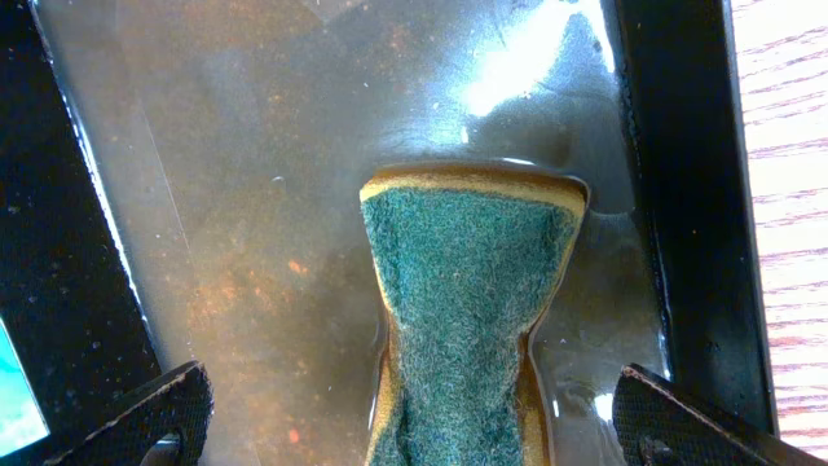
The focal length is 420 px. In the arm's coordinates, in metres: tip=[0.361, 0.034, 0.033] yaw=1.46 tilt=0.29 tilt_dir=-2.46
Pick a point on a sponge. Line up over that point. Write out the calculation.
Sponge: at (472, 227)
Spot straight below the gripper: (436, 314)
Error right in the image ≈ 0.012 m
Error up in the image ≈ 0.035 m
Image right, in the arm's axes = (cos(yaw), sin(yaw)) = (cos(1.46), sin(1.46)) = (0.111, 0.994)
Image up, in the arm's axes = (-sin(yaw), cos(yaw)) = (-0.994, 0.111)
Move = error right * image right + error up * image up = 0.012 * (0.111, 0.994) + 0.035 * (-0.994, 0.111) = (-0.033, 0.016) m
Goal = tip + move = (0.361, 0.034) + (-0.033, 0.016) = (0.328, 0.050) m
Distance to move = sqrt((-0.033)^2 + 0.016^2) = 0.037 m
Lined up already (within 0.02 m)? 0.037 >= 0.02, so no
